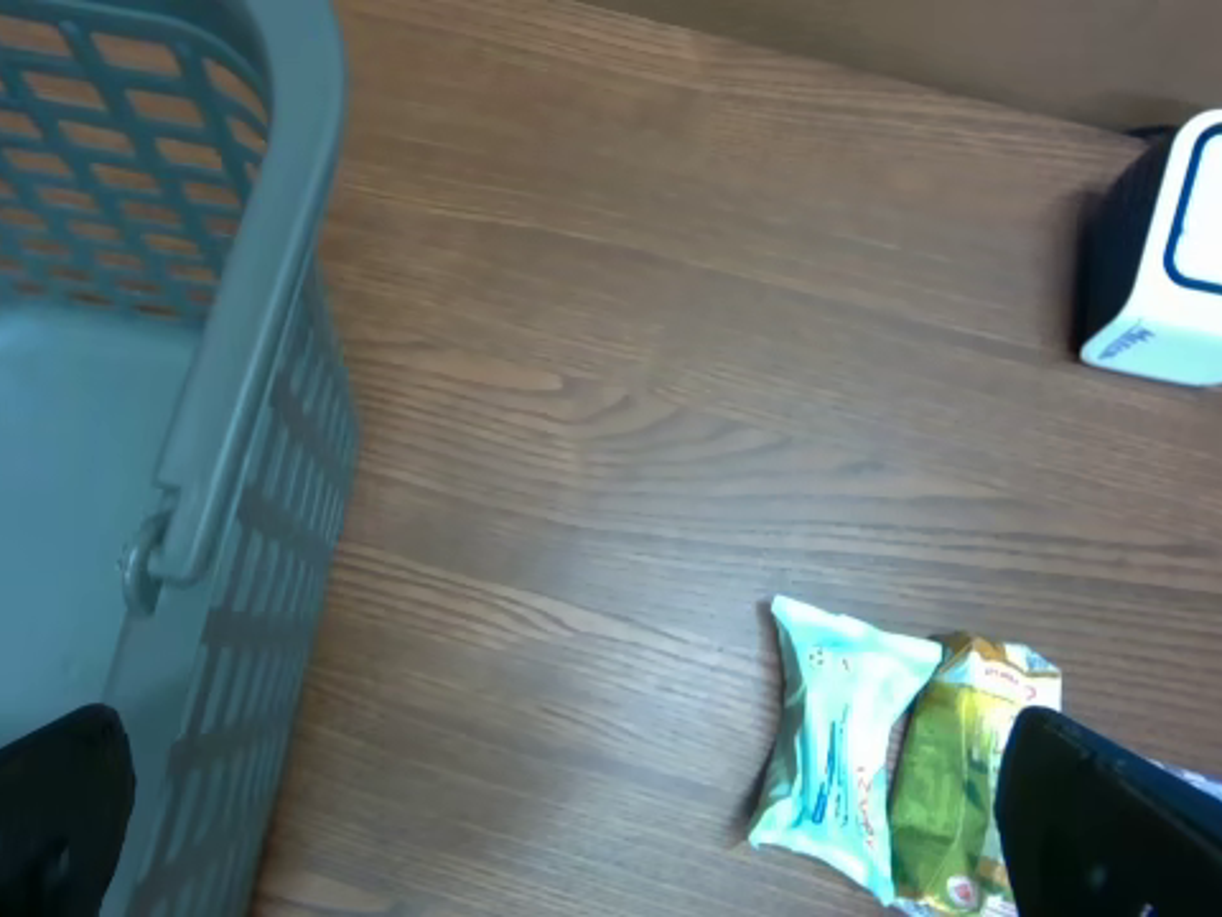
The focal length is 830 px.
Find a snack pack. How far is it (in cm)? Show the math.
Pixel: (861, 666)
Endpoints: (811, 855), (858, 622)
Span in pixels = √((858 - 811)² + (855 - 622)²) = 238 px
Actual span ≈ 11.6 cm
Distance = focal length · actual span / span in pixels = 830 · 11.6 / 238 = 40.5 cm
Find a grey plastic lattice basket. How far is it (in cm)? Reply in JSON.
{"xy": [47, 416], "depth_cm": 45.5}
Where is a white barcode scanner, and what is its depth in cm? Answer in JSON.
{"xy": [1213, 227], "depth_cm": 42.5}
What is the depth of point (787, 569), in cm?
45.2
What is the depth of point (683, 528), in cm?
45.6
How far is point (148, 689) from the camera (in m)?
0.17
